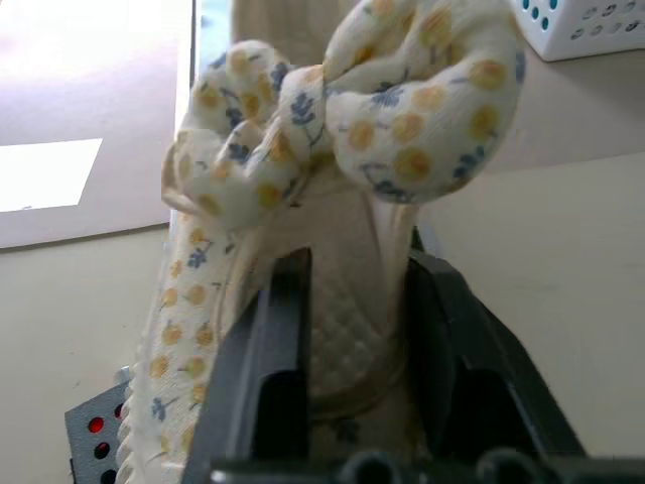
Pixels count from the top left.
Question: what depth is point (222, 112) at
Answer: 8.2 cm

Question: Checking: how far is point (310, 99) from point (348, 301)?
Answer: 4.4 cm

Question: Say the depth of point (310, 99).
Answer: 6.9 cm

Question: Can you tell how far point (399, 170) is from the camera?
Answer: 6.0 cm

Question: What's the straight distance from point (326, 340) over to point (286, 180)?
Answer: 3.5 cm

